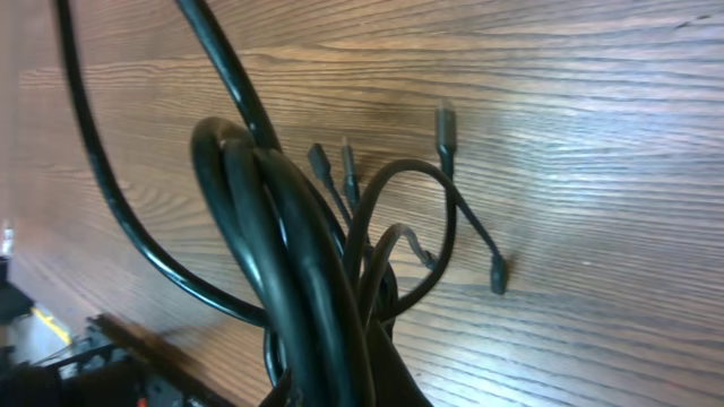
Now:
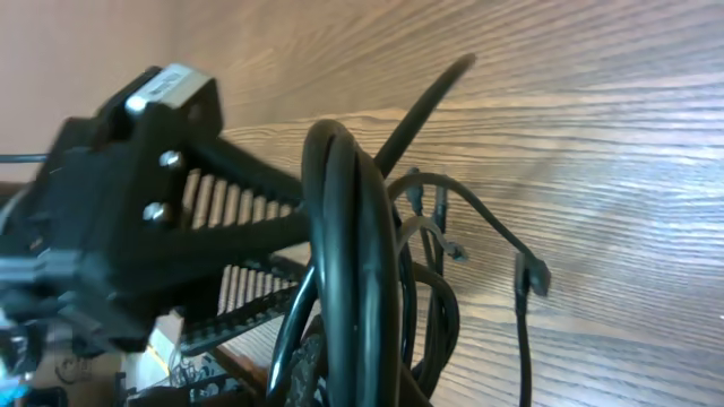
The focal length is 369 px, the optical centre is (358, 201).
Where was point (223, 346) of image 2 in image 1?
[110, 313]
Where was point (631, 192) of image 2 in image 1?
[520, 143]
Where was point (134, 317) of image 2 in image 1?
moved
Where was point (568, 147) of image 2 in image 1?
[465, 95]
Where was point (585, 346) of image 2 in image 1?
[470, 296]
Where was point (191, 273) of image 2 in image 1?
moved
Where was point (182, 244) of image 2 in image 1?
moved
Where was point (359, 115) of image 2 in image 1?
[253, 53]
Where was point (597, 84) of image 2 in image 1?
[496, 27]
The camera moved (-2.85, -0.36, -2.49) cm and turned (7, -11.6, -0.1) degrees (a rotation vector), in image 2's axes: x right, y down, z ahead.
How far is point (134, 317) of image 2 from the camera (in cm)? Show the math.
In image 1: it moved, so can't triangulate
Estimated depth ≈ 12.9 cm
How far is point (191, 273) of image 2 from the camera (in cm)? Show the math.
In image 1: it moved, so can't triangulate
Estimated depth ≈ 11.2 cm
